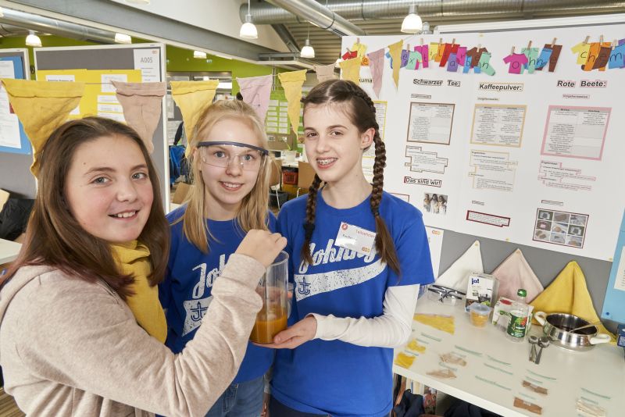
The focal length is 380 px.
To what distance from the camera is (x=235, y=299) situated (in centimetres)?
79

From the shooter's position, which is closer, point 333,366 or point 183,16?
point 333,366

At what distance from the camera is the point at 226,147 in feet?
4.42

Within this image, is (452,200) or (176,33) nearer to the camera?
(452,200)

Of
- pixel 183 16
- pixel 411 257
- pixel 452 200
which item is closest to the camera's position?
pixel 411 257

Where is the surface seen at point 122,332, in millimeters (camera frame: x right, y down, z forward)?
(-358, 233, 720)

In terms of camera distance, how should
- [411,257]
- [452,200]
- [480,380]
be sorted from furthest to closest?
[452,200], [480,380], [411,257]

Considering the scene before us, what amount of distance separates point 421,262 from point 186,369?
759 millimetres

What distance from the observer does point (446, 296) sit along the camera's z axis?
2.15 meters

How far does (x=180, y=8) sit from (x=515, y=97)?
241 inches

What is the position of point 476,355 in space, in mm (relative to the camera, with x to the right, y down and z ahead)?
(701, 630, 1636)

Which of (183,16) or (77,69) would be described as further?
(183,16)

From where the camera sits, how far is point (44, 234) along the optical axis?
2.61 ft

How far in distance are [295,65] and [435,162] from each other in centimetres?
880

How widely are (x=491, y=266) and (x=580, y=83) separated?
98 centimetres

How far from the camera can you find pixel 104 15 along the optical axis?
205 inches

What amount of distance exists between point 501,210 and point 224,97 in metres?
1.49

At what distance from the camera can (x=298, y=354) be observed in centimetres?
127

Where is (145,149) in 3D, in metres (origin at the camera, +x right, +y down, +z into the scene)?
(-0.44, -0.15, 1.00)

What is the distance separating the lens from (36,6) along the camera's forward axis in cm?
439

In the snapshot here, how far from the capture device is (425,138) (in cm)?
216

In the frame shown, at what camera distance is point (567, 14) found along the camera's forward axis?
7035 mm

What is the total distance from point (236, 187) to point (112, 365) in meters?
0.75
